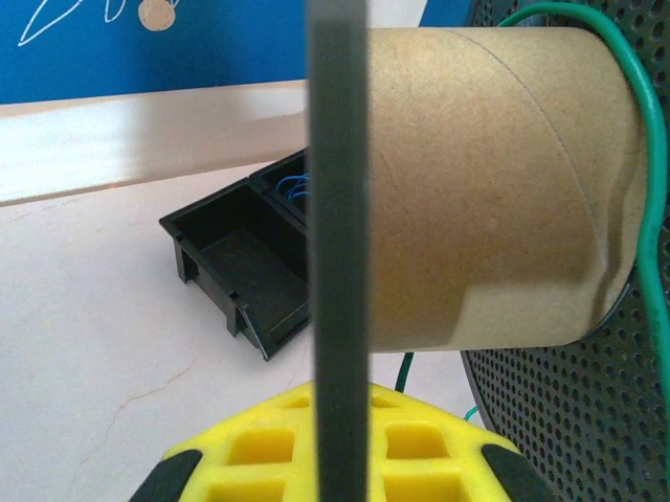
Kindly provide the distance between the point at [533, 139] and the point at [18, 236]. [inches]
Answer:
Approximately 22.3 in.
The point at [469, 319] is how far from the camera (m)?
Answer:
Approximately 0.087 m.
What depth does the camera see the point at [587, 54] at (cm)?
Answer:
Approximately 8.3 cm.
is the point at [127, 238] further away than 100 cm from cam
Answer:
Nope.
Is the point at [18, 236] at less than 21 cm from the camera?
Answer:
Nope.
